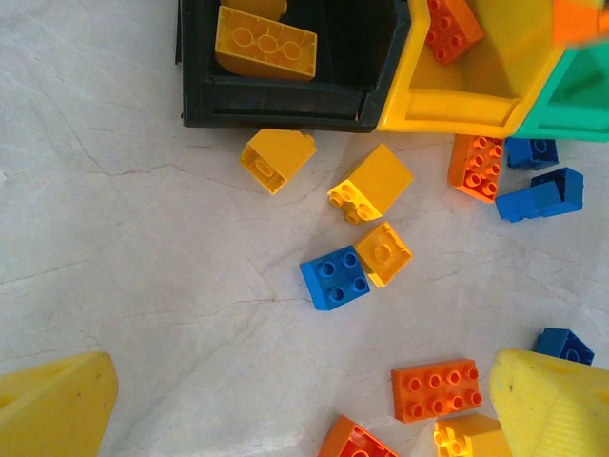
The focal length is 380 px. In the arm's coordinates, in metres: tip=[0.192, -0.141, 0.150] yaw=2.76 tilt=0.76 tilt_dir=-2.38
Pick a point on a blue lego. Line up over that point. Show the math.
Blue lego: pixel (335, 276)
Going straight down, the gripper lands at: (216, 339)
Error right in the image ~ 0.066 m
Error up in the image ~ 0.036 m
Image right, in the arm's axes = (cos(yaw), sin(yaw)) = (cos(2.76), sin(2.76)) = (-0.928, 0.372)
Image up, in the arm's axes = (-sin(yaw), cos(yaw)) = (-0.372, -0.928)
Move = error right * image right + error up * image up = 0.066 * (-0.928, 0.372) + 0.036 * (-0.372, -0.928) = (-0.075, -0.009) m
Goal = tip + move = (0.192, -0.141) + (-0.075, -0.009) = (0.117, -0.150) m
Distance to move = sqrt((-0.075)**2 + (-0.009)**2) = 0.076 m
Lined up before moving (within 0.02 m)? 0.076 >= 0.02, so no
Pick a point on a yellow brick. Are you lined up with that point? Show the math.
Yellow brick: pixel (373, 188)
Going straight down, the gripper lands at: (216, 339)
Error right in the image ~ 0.087 m
Error up in the image ~ 0.090 m
Image right, in the arm's axes = (cos(yaw), sin(yaw)) = (cos(2.76), sin(2.76)) = (-0.928, 0.372)
Image up, in the arm's axes = (-sin(yaw), cos(yaw)) = (-0.372, -0.928)
Move = error right * image right + error up * image up = 0.087 * (-0.928, 0.372) + 0.090 * (-0.372, -0.928) = (-0.114, -0.051) m
Goal = tip + move = (0.192, -0.141) + (-0.114, -0.051) = (0.078, -0.192) m
Distance to move = sqrt((-0.114)**2 + (-0.051)**2) = 0.125 m
Lined up (within 0.02 m)? 0.125 >= 0.02, so no
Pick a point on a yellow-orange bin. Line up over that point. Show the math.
Yellow-orange bin: pixel (519, 37)
Going straight down, the gripper lands at: (216, 339)
Error right in the image ~ 0.192 m
Error up in the image ~ 0.204 m
Image right, in the arm's axes = (cos(yaw), sin(yaw)) = (cos(2.76), sin(2.76)) = (-0.928, 0.372)
Image up, in the arm's axes = (-sin(yaw), cos(yaw)) = (-0.372, -0.928)
Move = error right * image right + error up * image up = 0.192 * (-0.928, 0.372) + 0.204 * (-0.372, -0.928) = (-0.254, -0.118) m
Goal = tip + move = (0.192, -0.141) + (-0.254, -0.118) = (-0.062, -0.259) m
Distance to move = sqrt((-0.254)**2 + (-0.118)**2) = 0.280 m
Lined up before moving (within 0.02 m)? 0.280 >= 0.02, so no
